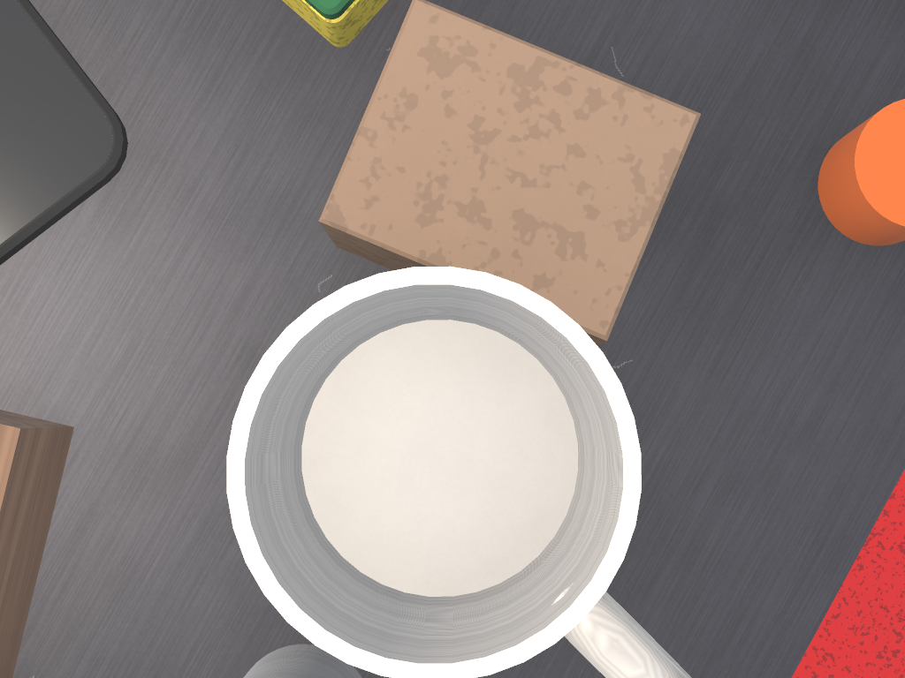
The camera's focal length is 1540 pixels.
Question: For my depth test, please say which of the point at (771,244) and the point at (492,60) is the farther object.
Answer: The point at (771,244), it's more distant.

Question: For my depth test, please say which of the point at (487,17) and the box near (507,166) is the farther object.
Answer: The point at (487,17), it's more distant.

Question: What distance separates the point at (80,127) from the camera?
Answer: It's about 13.5 inches away.

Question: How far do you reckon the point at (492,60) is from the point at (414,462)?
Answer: I'd say 3.7 inches.

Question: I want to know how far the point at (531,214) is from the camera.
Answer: 11.9 inches from the camera.

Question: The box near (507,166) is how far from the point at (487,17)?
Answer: Around 2.5 inches.

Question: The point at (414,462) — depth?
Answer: 13.5 inches.

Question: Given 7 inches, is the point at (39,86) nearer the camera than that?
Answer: no

